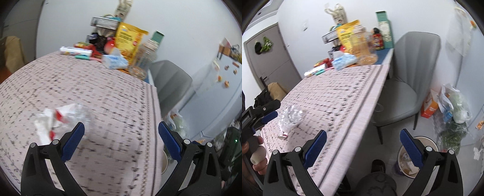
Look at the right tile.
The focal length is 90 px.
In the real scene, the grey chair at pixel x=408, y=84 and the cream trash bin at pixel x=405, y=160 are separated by 0.616 m, point to point.
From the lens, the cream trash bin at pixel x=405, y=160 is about 0.519 m away.
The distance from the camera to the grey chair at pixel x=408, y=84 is 0.724 m.
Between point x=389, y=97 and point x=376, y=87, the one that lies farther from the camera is point x=389, y=97.
